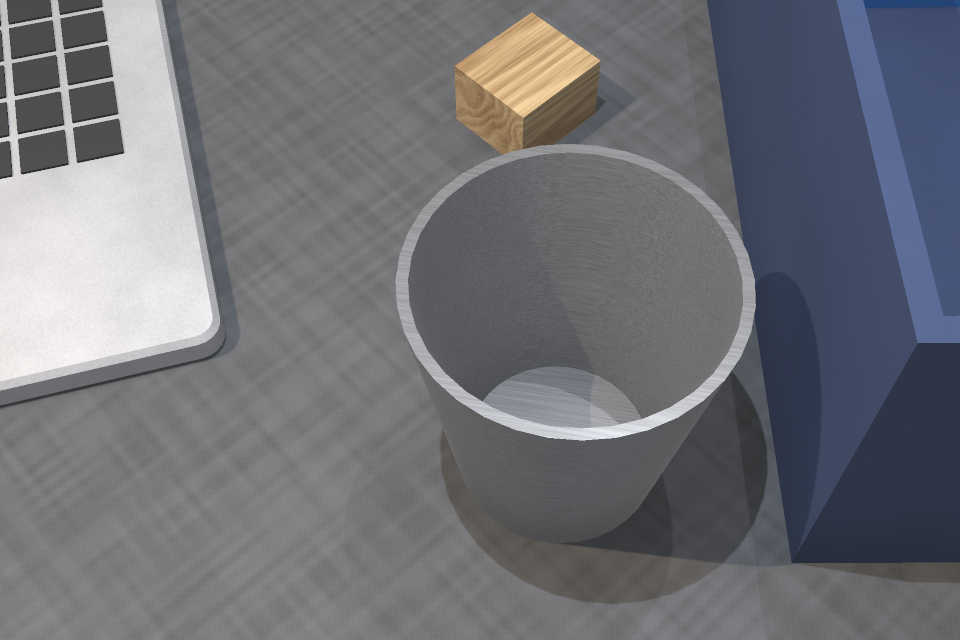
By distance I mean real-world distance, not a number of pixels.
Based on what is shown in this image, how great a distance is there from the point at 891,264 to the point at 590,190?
0.287ft

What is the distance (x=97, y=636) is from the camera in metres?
0.33

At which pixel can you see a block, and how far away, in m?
(526, 87), 0.405 m

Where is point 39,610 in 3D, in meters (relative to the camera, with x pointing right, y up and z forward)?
(-0.125, -0.082, 0.334)

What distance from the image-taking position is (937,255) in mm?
395

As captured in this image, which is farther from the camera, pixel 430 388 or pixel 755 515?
pixel 755 515

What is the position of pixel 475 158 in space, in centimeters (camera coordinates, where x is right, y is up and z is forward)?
(-0.2, 5.8, 42.3)

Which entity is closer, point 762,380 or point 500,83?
point 762,380

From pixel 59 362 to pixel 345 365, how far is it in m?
0.09

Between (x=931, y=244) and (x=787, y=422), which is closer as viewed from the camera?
(x=787, y=422)

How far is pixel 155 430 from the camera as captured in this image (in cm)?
36.5

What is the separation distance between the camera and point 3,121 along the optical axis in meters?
0.42

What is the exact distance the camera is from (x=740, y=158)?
0.41 m

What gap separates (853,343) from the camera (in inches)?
11.07

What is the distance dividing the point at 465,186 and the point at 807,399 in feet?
0.36

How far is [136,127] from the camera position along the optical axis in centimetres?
41.7

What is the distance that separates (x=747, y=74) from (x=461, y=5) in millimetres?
128

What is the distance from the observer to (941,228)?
401 millimetres
